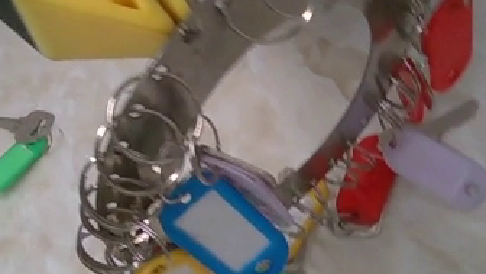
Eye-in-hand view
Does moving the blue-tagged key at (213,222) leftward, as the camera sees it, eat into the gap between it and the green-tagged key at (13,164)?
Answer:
Yes
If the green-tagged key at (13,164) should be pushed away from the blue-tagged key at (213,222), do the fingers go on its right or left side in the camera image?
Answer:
Right
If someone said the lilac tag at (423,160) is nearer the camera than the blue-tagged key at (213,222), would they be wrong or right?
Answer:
Wrong
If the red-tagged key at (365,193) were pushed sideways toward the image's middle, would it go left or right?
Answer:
Left
